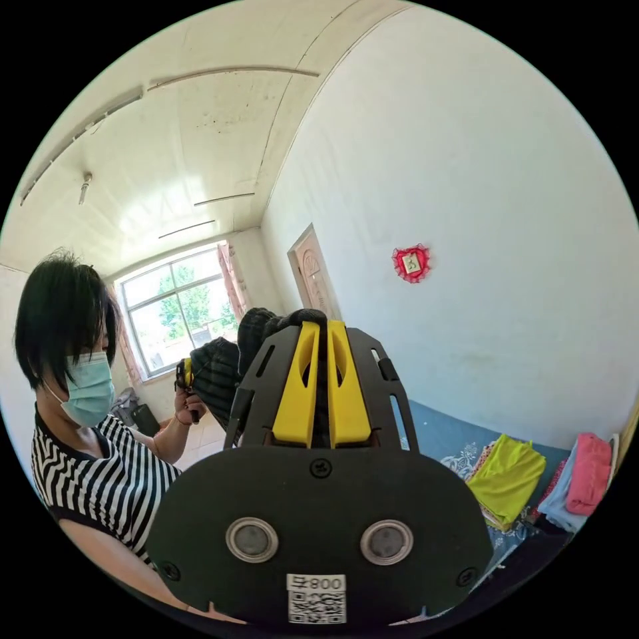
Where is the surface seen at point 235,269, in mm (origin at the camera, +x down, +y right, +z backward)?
(-1184, -1822, -3631)

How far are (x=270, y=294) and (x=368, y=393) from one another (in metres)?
4.171

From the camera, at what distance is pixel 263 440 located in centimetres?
5.6

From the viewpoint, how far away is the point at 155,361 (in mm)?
3203

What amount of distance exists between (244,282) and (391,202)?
11.454 feet

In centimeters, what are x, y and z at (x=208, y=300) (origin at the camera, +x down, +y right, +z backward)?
(-53.8, -247.9, -367.0)

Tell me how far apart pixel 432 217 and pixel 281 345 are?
3.694 feet

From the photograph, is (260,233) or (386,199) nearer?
(386,199)

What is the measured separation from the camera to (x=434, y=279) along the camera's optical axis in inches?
37.94

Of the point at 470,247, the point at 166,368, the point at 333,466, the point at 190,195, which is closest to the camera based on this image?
the point at 333,466

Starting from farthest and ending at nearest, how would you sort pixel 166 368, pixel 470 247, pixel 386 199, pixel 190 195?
1. pixel 166 368
2. pixel 190 195
3. pixel 386 199
4. pixel 470 247

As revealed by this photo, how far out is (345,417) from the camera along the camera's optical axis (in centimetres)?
6.5

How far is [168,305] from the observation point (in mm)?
3305

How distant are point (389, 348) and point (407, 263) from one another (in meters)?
0.766

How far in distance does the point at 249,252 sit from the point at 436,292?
386.6 centimetres

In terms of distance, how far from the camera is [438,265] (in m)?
0.902

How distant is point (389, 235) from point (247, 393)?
4.360ft

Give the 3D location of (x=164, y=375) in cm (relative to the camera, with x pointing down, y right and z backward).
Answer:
(110.6, -345.9, -316.0)

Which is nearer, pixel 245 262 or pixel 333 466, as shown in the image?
pixel 333 466

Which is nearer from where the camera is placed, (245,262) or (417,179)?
(417,179)

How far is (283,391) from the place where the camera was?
0.240 feet

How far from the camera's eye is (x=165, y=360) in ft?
10.873

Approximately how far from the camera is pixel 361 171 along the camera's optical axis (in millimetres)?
1064
